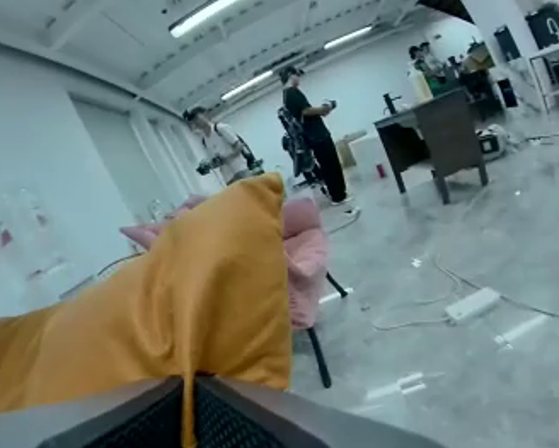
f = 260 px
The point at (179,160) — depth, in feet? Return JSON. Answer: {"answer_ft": 13.9}
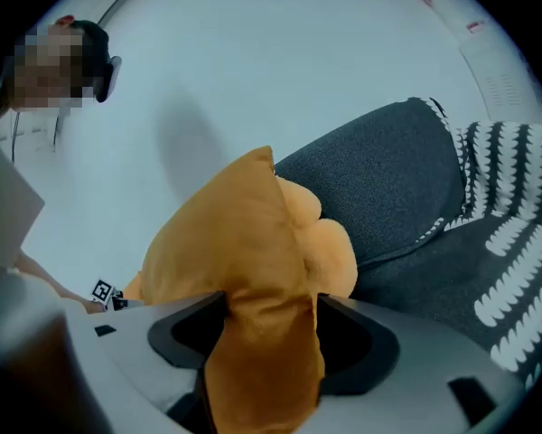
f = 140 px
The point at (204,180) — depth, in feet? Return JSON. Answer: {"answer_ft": 1.2}
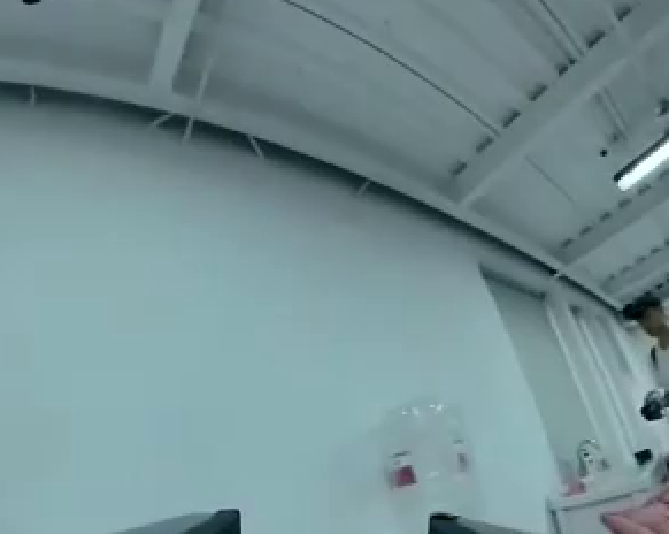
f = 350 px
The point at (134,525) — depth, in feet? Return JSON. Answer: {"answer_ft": 2.0}
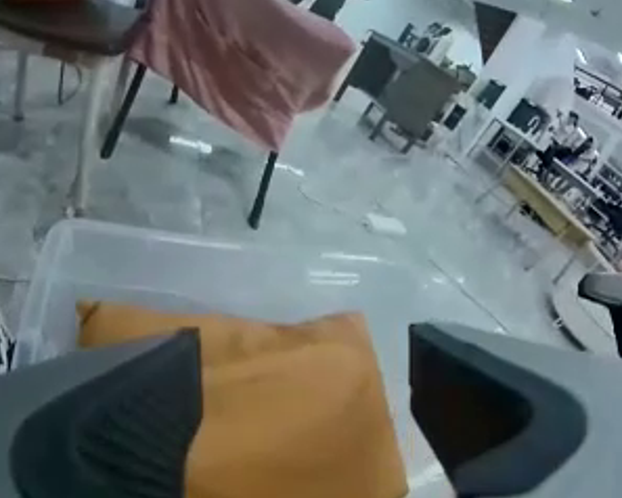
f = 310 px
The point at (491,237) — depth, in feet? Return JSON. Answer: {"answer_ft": 6.8}
